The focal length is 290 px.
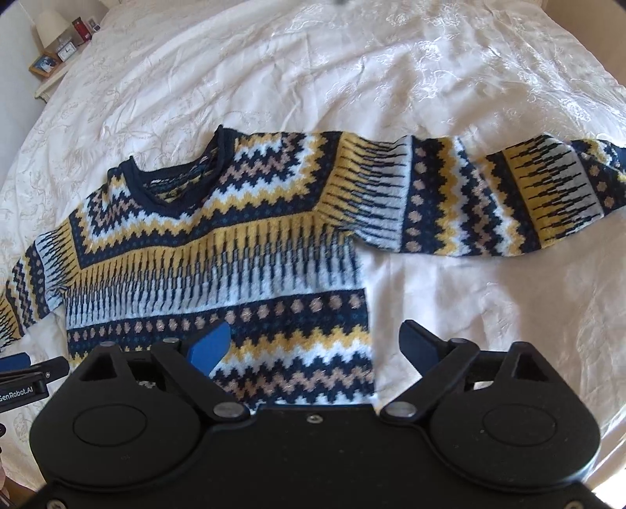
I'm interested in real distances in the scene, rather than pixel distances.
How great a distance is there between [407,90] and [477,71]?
148 mm

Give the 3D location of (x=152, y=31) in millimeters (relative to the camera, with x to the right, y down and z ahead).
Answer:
(-459, -631, 529)

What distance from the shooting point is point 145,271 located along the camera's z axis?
0.287 m

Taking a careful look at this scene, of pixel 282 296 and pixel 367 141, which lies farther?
pixel 367 141

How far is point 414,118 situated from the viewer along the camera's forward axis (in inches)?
11.63

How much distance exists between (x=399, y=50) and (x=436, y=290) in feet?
1.137

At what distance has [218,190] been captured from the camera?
29.6 centimetres

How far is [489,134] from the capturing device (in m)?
0.264

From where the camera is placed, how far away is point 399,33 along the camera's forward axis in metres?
0.372

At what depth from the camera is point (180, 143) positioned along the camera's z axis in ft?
1.124

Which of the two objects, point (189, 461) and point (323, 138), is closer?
point (189, 461)

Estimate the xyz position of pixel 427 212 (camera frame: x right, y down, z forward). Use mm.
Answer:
(106, -43, 264)

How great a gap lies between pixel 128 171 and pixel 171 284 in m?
0.183

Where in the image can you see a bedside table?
(50,83)

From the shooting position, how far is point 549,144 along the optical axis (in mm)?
203

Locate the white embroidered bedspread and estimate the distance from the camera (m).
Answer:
(352,58), 0.344 m

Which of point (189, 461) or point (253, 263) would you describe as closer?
point (189, 461)

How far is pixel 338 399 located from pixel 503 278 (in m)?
0.185

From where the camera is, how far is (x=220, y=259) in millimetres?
274
